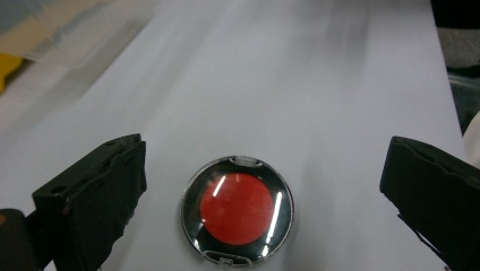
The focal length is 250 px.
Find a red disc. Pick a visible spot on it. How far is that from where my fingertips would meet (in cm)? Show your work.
Where the fingertips would meet: pixel (260, 151), depth ≈ 11.4 cm
Red disc: pixel (237, 201), depth ≈ 13.5 cm
Ahead = object depth - fingertip depth = 13.5 - 11.4 = 2.1 cm
Right of the fingertips ≈ -1.1 cm
Down from the fingertips ≈ 2.9 cm
Straight-line distance = √(ahead² + right² + down²) = √(2.1² + (-1.1)² + 2.9²) = 3.7 cm
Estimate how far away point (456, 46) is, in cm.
123.0
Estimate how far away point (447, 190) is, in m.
0.068
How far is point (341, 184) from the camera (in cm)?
14.9
